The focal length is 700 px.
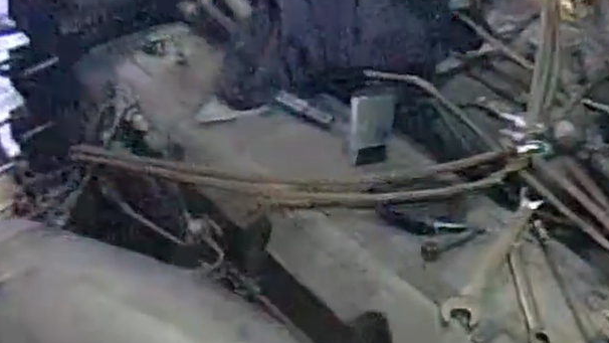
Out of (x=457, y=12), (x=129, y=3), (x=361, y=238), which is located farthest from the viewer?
(x=129, y=3)

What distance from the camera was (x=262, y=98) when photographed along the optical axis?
0.83 m

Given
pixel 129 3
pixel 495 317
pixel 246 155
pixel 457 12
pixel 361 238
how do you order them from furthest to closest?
pixel 129 3, pixel 457 12, pixel 246 155, pixel 361 238, pixel 495 317

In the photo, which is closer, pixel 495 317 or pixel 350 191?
pixel 495 317

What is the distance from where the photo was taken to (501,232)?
2.173 ft

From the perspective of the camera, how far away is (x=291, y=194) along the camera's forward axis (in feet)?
2.41

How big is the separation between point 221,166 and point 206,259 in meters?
0.11

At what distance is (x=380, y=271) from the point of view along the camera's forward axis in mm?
634

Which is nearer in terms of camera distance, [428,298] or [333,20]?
[428,298]

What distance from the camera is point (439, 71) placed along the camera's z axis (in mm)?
879

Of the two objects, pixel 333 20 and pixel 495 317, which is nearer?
pixel 495 317

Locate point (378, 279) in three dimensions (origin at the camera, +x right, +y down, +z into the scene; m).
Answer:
(0.067, 0.097, 0.628)

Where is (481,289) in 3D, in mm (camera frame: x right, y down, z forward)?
(156, 103, 608)

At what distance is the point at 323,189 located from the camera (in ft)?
2.41

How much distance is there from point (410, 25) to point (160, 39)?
1.094 feet

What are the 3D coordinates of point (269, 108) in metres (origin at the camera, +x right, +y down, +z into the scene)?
(-0.039, -0.073, 0.824)

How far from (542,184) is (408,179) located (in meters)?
0.14

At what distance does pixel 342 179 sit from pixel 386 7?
0.828 feet

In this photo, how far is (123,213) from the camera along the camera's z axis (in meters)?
0.80

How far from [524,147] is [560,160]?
4.3cm

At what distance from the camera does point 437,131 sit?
0.89 m

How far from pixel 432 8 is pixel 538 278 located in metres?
0.39

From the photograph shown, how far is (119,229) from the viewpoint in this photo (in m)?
0.79
